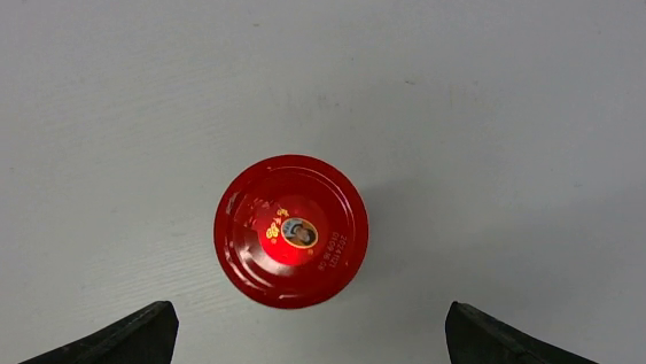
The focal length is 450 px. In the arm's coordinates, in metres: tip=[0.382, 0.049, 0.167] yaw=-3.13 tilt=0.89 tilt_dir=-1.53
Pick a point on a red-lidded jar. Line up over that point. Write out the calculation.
Red-lidded jar: pixel (290, 216)
Spot straight below the gripper: (313, 302)
Gap right in the image: about -0.009 m
Gap up in the image: about 0.035 m
Image right, in the arm's axes = (cos(yaw), sin(yaw)) = (cos(-3.13), sin(-3.13)) = (-1.000, -0.012)
Image up, in the arm's axes = (-sin(yaw), cos(yaw)) = (0.012, -1.000)
Move = gap right * image right + gap up * image up = -0.009 * (-1.000, -0.012) + 0.035 * (0.012, -1.000) = (0.009, -0.035) m
New position = tip + move = (0.382, 0.049) + (0.009, -0.035) = (0.391, 0.014) m
Length of the move = sqrt(0.009^2 + (-0.035)^2) = 0.036 m
Lined up before moving (within 0.02 m)? 0.036 >= 0.02, so no
